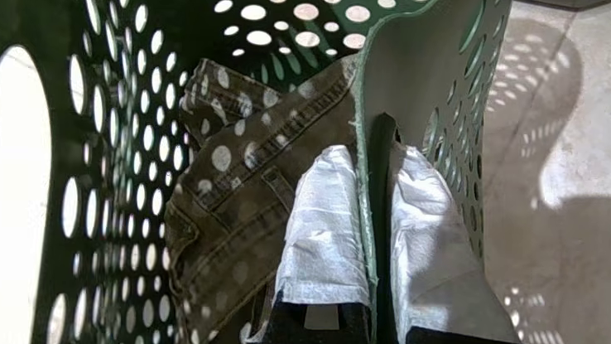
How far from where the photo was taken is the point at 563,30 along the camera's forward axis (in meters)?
0.69

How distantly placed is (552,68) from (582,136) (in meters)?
0.10

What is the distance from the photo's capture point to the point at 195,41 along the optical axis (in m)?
0.27

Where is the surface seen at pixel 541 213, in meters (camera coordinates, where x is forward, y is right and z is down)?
(0.679, 0.307, 0.054)

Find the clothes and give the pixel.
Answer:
[229, 215]

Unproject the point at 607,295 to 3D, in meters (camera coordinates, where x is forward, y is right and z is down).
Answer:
(0.641, 0.373, 0.153)

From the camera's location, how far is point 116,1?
20.6cm

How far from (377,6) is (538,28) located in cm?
53.8

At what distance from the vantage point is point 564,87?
682 mm

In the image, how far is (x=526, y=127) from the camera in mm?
691

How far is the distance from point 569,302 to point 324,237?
0.66 metres

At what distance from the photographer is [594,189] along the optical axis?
0.66 m

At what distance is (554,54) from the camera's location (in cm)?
69.2

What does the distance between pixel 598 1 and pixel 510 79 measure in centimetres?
14.3

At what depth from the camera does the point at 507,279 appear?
0.68 m
